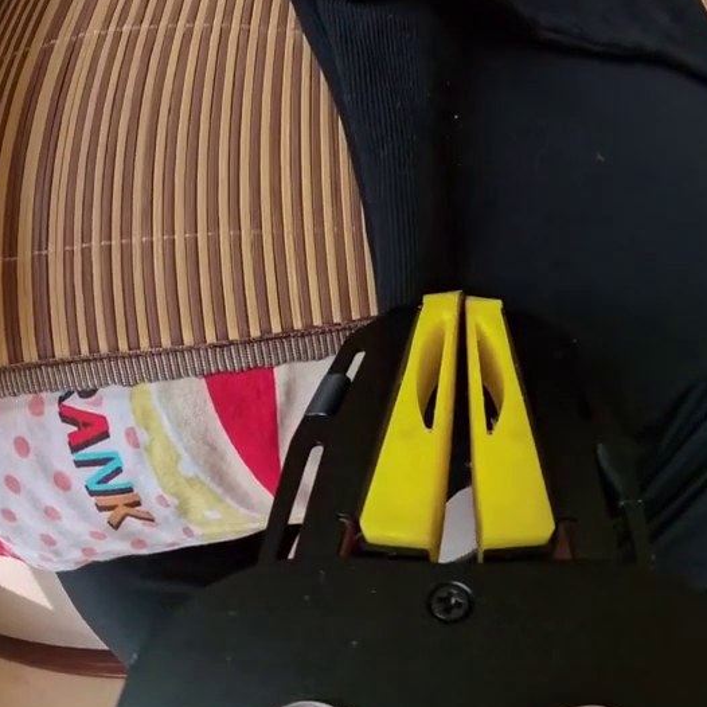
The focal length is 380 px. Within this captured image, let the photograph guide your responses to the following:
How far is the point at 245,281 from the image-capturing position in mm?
173

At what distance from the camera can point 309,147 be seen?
17.2 cm

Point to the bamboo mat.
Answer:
(125, 159)

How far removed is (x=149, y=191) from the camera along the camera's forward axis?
0.159 meters

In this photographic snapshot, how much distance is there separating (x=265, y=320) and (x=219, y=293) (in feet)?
0.079

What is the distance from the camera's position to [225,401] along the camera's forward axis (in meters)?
0.184

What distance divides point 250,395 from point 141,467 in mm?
69

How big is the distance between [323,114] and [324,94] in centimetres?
1.1

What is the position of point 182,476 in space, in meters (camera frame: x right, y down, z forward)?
(-0.089, 0.062, 0.185)

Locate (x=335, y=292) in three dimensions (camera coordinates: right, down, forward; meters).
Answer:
(-0.009, -0.029, 0.186)

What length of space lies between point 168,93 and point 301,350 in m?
0.143

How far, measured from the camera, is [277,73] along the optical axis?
0.162 meters

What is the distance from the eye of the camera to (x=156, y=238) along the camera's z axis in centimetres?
16.2

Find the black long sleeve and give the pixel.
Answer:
(570, 188)

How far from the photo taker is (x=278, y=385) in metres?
0.187

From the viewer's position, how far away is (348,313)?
18.9 centimetres
